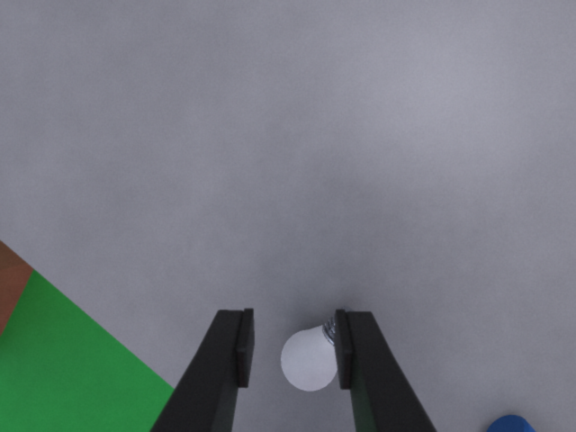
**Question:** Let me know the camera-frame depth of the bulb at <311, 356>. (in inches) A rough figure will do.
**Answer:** About 6 inches.

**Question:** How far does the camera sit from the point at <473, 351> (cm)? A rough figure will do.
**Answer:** Close to 15 centimeters.

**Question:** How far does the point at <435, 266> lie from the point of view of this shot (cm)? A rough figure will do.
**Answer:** The camera is 15 centimeters from the point at <435, 266>.

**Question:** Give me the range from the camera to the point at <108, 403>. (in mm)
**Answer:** About 1210 millimeters from the camera.

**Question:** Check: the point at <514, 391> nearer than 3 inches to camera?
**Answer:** No.

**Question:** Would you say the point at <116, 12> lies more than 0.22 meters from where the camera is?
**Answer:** No.

